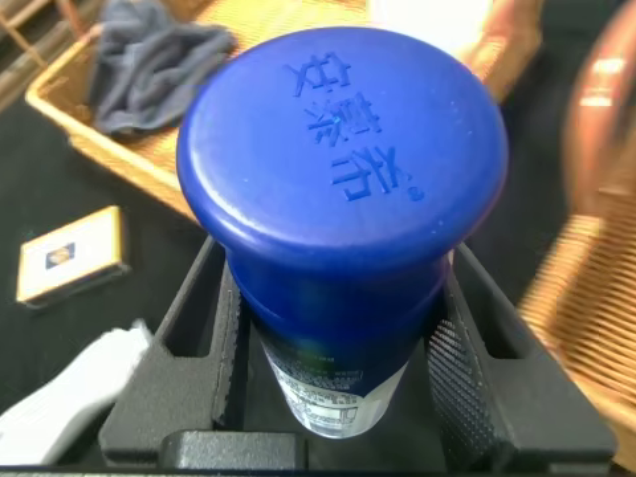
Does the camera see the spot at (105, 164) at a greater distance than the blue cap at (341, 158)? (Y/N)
Y
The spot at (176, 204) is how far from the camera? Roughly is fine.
Depth: 0.36 meters.
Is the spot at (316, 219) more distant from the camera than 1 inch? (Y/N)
Y
